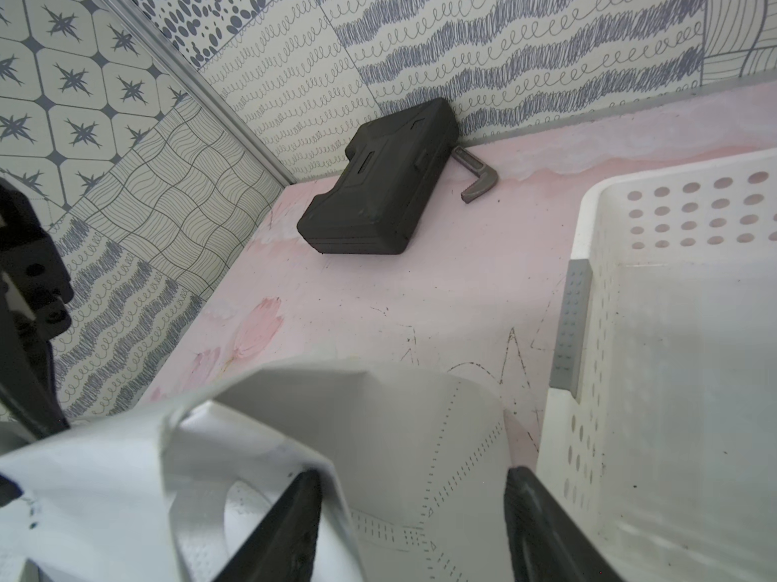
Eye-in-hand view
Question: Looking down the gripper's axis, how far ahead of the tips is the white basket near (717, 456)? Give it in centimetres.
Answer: 7.3 cm more.

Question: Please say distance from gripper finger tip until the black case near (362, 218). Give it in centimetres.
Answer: 35.9 cm in a straight line.

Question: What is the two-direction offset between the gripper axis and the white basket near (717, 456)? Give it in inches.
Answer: Move 6.9 in to the right and 3.0 in down.

